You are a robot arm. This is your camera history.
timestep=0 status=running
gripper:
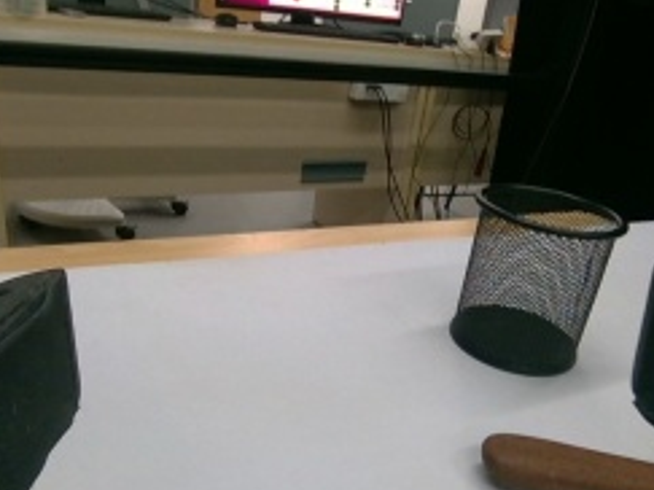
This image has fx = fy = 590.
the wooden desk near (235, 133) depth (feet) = 5.0
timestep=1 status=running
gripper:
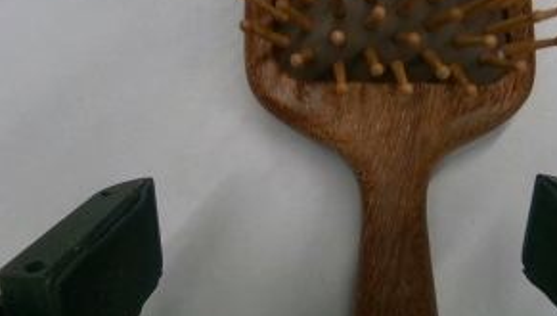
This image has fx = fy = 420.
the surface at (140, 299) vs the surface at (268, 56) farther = surface at (268, 56)
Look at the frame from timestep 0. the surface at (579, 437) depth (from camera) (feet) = 1.0
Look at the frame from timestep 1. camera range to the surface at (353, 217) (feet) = 0.4
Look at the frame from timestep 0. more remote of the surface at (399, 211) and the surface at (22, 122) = surface at (399, 211)
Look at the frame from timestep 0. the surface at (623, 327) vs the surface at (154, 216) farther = surface at (154, 216)
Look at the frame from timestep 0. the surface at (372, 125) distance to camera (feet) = 5.6
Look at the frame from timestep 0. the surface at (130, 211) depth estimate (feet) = 7.1
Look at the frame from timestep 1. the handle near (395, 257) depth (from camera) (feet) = 0.3
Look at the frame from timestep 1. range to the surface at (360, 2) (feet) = 0.3
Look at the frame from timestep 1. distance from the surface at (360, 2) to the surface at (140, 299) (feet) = 0.3
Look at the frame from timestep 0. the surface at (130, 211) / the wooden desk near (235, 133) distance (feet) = 2.7
